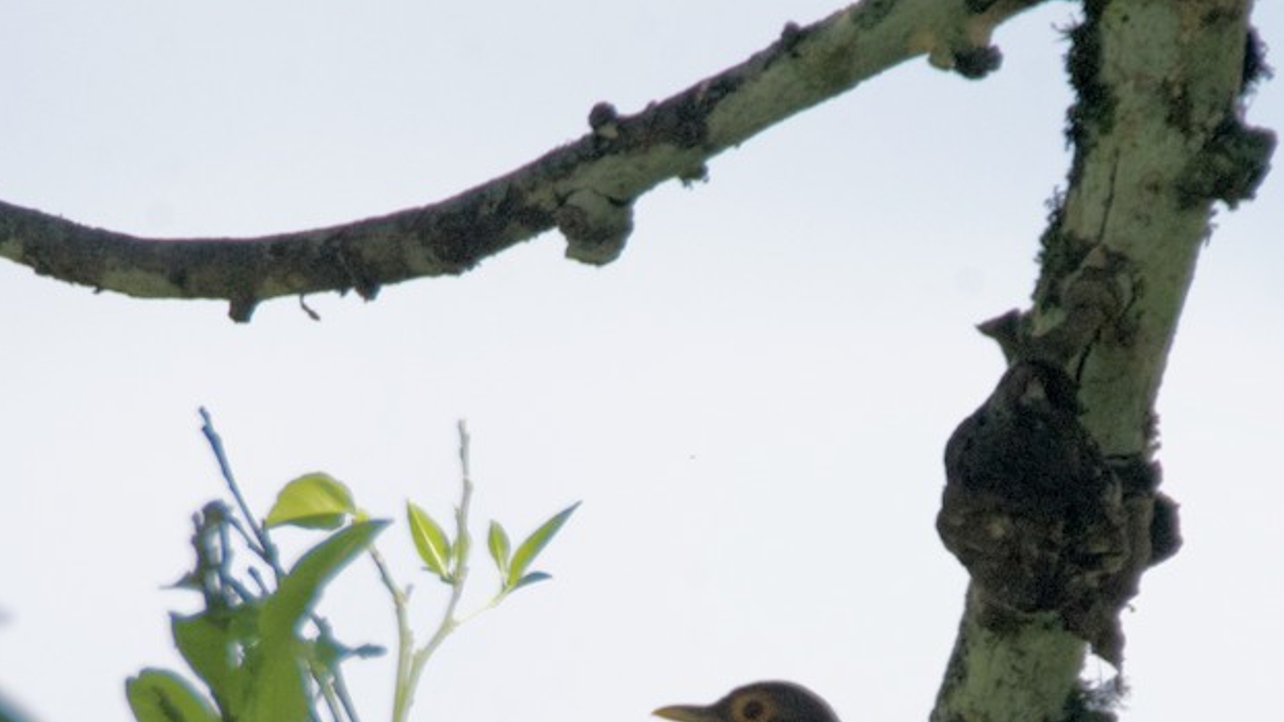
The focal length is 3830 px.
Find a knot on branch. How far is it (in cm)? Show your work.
Pixel: (1049, 507)
Edges: (993, 387), (1117, 663)
Size in the image = sqrt((1117 - 993)^2 + (663 - 387)^2) = 303 px
Real size: about 9.7 cm
Distance = focal length * real size / size in the image = 3830 * 9.7 / 303 = 122.6 cm
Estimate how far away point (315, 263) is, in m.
1.359
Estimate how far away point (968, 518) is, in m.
1.234
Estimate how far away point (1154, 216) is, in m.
1.217
